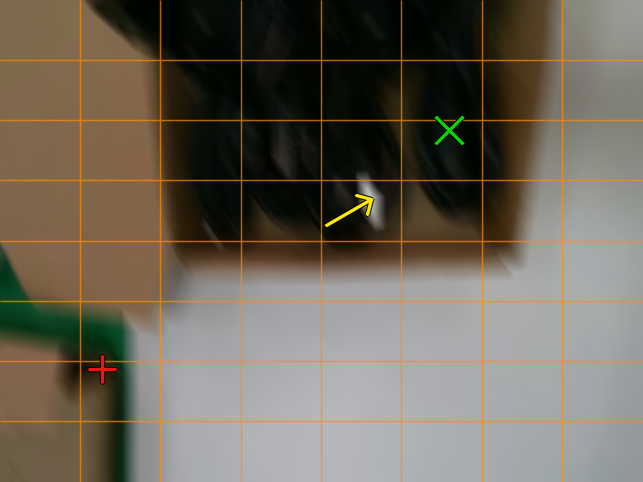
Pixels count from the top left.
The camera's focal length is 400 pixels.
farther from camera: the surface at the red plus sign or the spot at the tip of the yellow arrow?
the surface at the red plus sign
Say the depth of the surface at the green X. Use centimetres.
21.5 cm
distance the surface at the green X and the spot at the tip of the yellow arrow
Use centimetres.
5.7 cm
